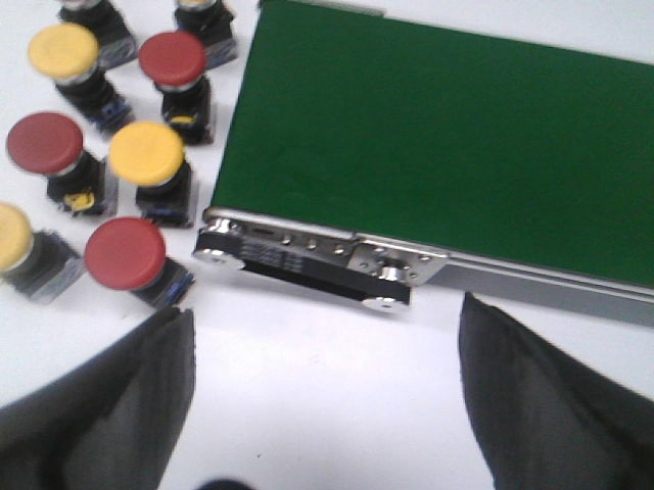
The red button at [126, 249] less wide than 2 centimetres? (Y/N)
N
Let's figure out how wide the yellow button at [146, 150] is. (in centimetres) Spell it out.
four centimetres
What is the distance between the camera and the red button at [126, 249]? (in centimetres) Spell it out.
twenty-five centimetres
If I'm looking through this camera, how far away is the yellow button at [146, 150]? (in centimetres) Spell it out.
twenty-six centimetres
